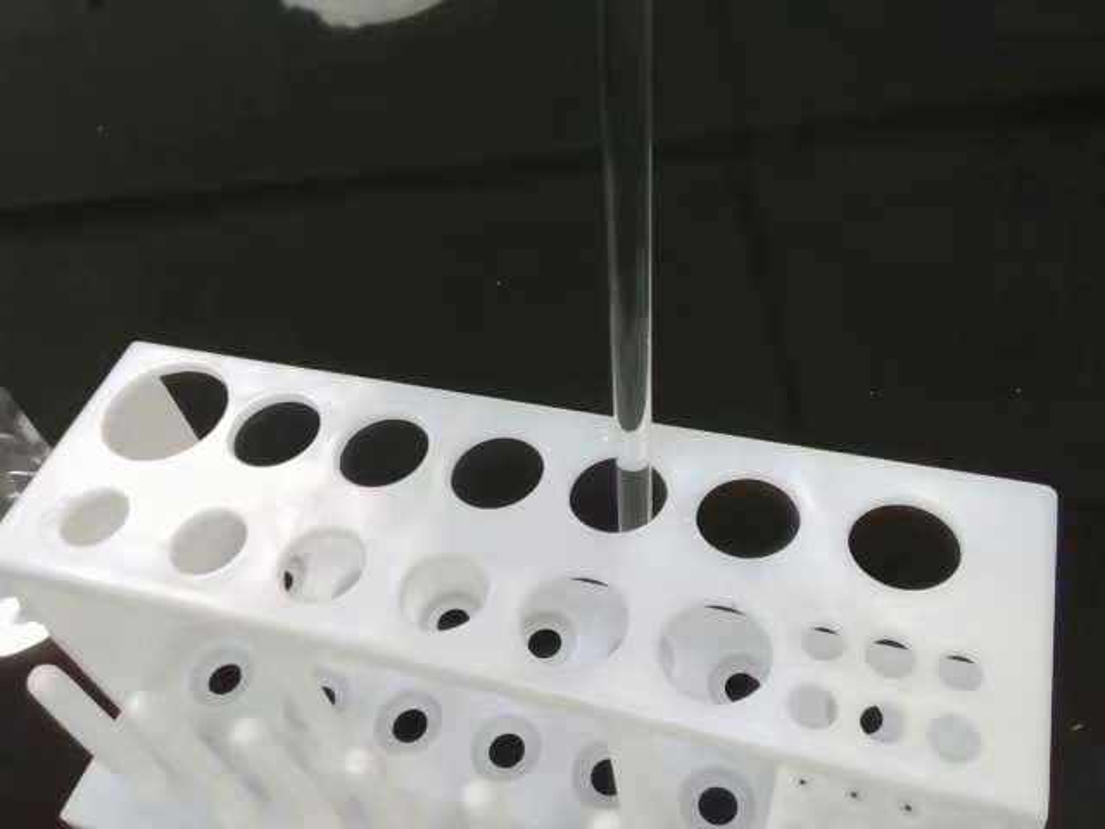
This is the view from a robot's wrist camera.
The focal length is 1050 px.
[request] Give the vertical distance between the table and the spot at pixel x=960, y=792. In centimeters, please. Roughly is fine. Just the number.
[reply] 9
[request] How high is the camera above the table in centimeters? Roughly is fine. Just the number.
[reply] 28
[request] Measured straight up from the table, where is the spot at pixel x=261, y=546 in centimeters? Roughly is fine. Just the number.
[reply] 9
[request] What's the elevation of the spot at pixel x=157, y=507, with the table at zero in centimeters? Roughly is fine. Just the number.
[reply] 9
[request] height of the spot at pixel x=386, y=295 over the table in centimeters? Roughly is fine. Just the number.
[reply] 0
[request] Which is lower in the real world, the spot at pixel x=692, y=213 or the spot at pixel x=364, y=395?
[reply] spot at pixel x=692, y=213
